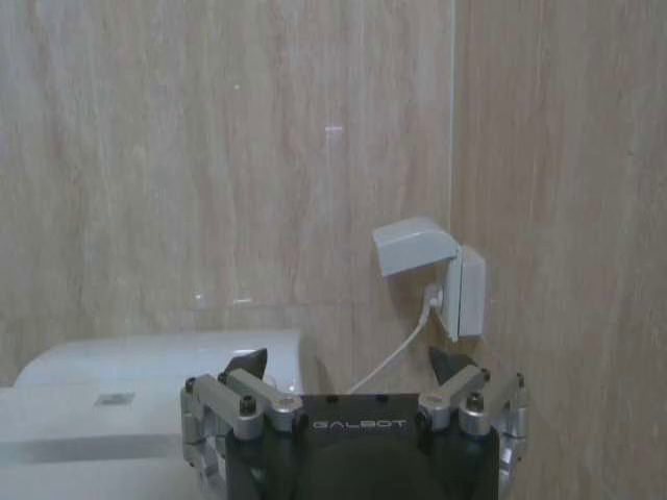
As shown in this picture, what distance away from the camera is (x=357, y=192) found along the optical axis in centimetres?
61.3

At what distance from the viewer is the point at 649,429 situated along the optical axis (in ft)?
0.781

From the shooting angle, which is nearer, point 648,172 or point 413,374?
point 648,172

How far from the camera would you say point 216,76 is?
0.581m

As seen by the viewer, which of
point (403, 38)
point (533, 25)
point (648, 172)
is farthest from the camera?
point (403, 38)

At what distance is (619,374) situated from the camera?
0.262 meters

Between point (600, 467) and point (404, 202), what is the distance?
1.332 feet

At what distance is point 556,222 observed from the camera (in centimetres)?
33.5

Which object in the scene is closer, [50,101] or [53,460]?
[53,460]

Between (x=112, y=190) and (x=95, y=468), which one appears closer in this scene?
(x=95, y=468)

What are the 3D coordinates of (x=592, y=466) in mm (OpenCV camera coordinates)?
(224, 138, 291)

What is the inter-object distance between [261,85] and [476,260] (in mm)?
415

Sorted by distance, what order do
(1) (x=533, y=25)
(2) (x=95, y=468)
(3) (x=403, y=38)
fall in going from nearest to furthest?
1. (2) (x=95, y=468)
2. (1) (x=533, y=25)
3. (3) (x=403, y=38)

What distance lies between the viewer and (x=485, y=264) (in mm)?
482

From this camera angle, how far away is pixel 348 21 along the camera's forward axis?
57.8 cm

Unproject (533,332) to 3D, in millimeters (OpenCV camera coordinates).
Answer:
(220, 65, 374)

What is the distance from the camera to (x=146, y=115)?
0.588 meters

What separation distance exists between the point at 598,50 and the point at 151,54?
625 mm

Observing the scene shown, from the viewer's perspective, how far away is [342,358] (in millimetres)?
651

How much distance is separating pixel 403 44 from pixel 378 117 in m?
0.102

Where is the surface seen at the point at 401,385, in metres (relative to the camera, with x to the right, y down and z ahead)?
(0.128, 0.191, 0.654)

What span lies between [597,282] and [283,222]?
46.6 centimetres

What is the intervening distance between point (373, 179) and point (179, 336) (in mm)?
393
